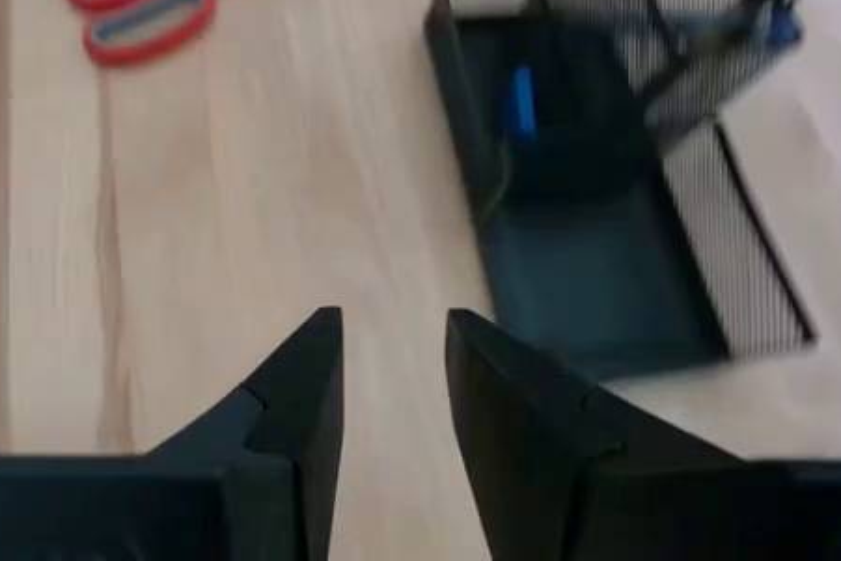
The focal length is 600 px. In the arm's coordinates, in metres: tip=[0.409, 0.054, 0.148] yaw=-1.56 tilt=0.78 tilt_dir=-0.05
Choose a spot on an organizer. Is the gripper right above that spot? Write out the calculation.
Organizer: at (638, 282)
Going straight down, the gripper lands at: (336, 423)
Offset right in the picture ≈ 0.145 m
Offset up in the picture ≈ 0.064 m
Picture right, in the arm's axes = (cos(yaw), sin(yaw)) = (cos(-1.56), sin(-1.56)) = (0.011, -1.000)
Picture up, in the arm's axes = (-sin(yaw), cos(yaw)) = (1.000, 0.011)
Move = offset right × picture right + offset up × picture up = 0.145 × (0.011, -1.000) + 0.064 × (1.000, 0.011) = (0.066, -0.144) m
Goal = tip + move = (0.409, 0.054) + (0.066, -0.144) = (0.475, -0.090) m
Distance to move = √(0.066² + (-0.144)²) = 0.158 m
Lined up (within 0.02 m)? 0.158 ≥ 0.02, so no
